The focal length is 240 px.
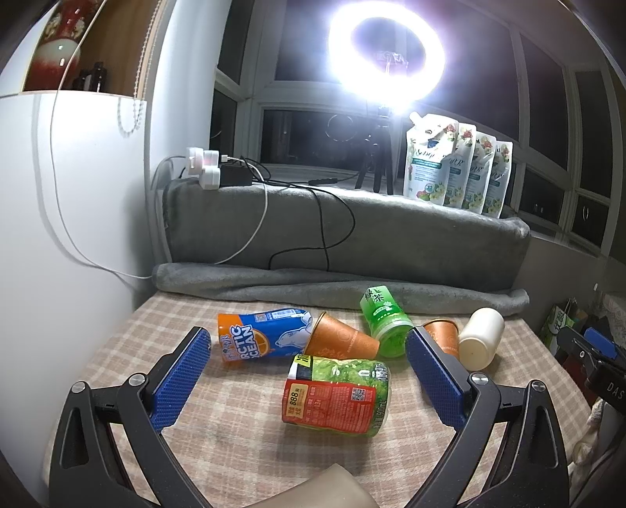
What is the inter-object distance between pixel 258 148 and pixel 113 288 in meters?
0.95

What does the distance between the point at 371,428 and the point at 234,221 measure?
0.39 m

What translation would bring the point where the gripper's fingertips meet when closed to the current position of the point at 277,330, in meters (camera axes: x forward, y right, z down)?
(0.156, -0.037, 0.052)

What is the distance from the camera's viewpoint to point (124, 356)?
0.832ft

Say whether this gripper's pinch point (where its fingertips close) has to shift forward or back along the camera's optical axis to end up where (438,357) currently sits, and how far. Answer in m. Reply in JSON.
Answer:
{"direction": "back", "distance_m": 0.052}

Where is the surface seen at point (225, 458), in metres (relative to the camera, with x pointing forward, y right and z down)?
(0.164, -0.082, 0.196)

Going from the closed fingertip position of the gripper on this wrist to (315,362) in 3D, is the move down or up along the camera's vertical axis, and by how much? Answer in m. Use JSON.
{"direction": "down", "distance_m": 0.065}

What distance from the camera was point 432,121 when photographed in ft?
1.44

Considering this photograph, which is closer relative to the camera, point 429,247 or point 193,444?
point 193,444

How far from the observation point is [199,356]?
9.5 cm

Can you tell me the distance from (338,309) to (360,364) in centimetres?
21.9

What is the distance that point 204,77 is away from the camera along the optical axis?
495mm

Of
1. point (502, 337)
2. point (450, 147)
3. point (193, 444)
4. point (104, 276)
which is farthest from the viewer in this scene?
point (450, 147)

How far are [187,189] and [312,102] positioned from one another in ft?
2.81

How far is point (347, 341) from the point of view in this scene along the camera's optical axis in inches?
10.84

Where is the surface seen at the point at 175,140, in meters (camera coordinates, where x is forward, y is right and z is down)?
(0.468, -0.323, -0.288)

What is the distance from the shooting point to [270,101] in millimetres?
958

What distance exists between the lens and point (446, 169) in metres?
0.46

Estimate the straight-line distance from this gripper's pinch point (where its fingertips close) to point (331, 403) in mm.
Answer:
107

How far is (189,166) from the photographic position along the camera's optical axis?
36.7cm

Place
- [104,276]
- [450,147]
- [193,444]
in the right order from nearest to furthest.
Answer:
[193,444] → [104,276] → [450,147]

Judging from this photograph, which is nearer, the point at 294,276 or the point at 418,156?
the point at 294,276

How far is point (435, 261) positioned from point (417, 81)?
1.314 feet

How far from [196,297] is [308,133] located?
972mm

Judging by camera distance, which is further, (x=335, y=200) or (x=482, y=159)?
(x=482, y=159)

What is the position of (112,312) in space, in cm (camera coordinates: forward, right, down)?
(33.6, -37.0, 10.0)

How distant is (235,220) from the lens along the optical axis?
1.392ft
